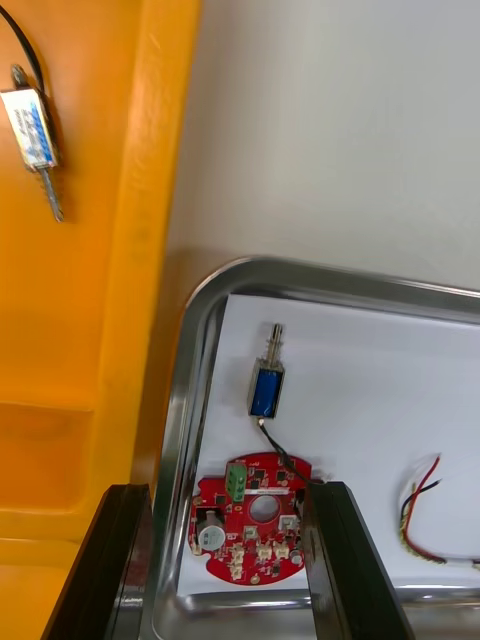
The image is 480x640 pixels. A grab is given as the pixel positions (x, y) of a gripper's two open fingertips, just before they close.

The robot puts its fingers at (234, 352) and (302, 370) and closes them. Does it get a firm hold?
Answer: Yes

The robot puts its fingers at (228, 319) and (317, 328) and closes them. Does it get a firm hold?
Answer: No

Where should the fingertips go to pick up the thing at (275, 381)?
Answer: [[232, 362], [298, 370]]

